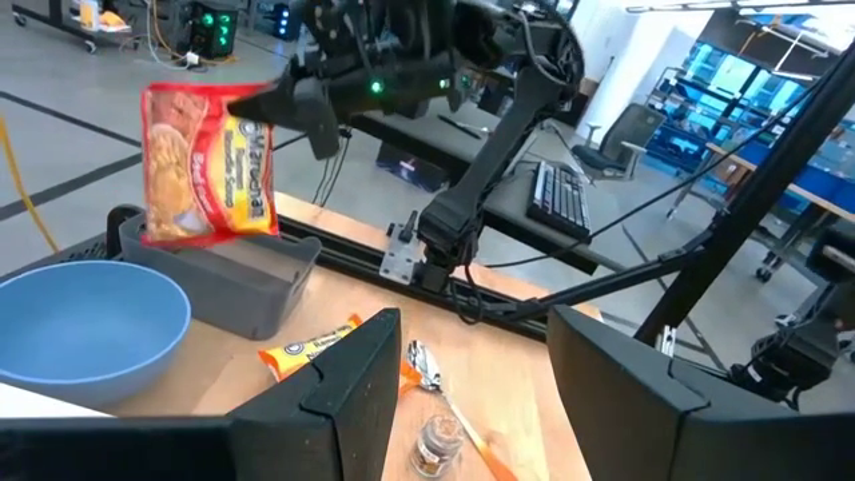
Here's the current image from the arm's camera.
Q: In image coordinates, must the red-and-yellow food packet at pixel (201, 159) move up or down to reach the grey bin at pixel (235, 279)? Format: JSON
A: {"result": "down"}
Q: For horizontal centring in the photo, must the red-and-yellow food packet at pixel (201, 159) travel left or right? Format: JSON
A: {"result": "right"}
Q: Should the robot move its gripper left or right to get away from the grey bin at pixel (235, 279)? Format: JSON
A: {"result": "right"}
